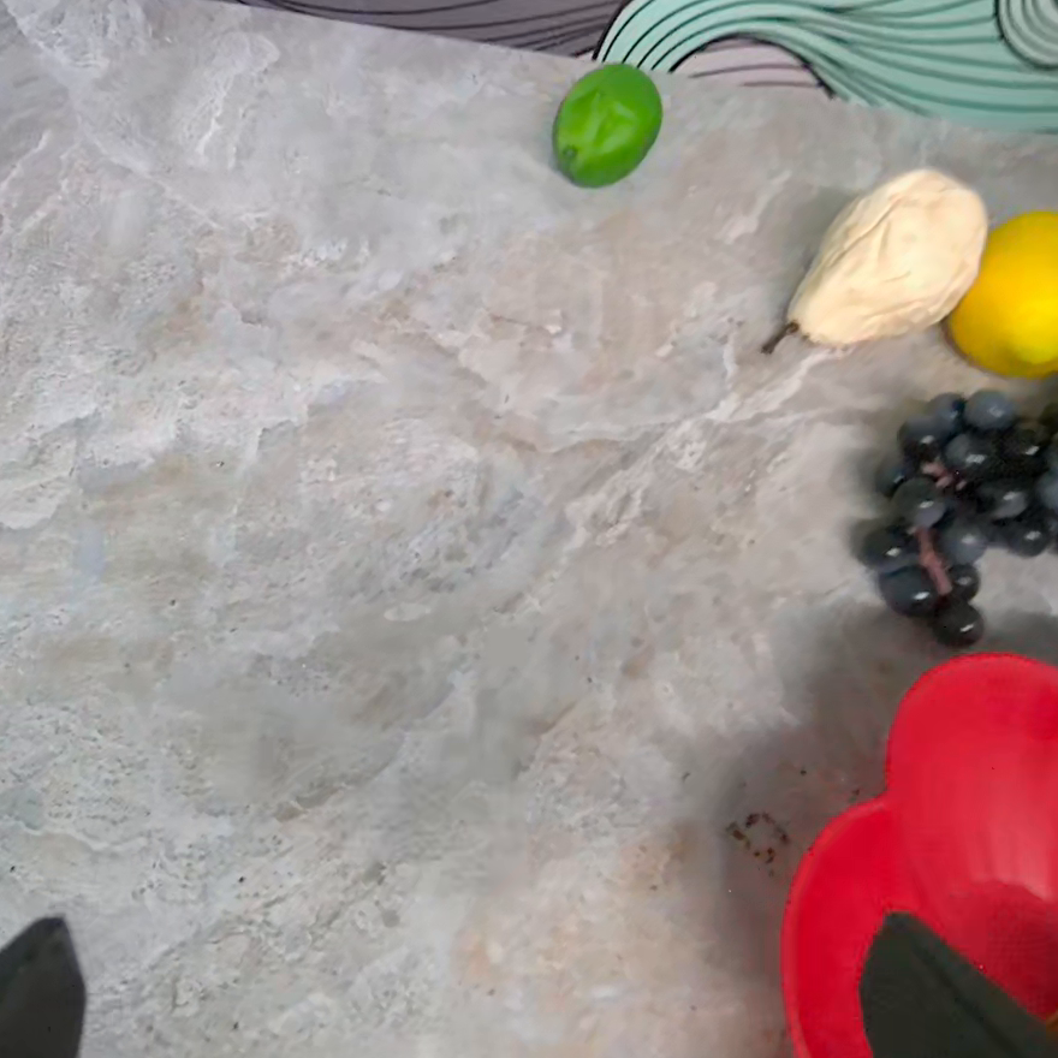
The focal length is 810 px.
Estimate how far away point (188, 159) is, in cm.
42.8
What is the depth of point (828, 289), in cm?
38.3
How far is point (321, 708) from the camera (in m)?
0.291
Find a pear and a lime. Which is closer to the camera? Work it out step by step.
Pear: pixel (901, 250), depth ≈ 36.9 cm
Lime: pixel (612, 111), depth ≈ 41.4 cm
Comparison: 36.9 < 41.4
Closer to the camera: pear
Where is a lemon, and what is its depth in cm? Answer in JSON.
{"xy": [1036, 310], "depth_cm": 37.7}
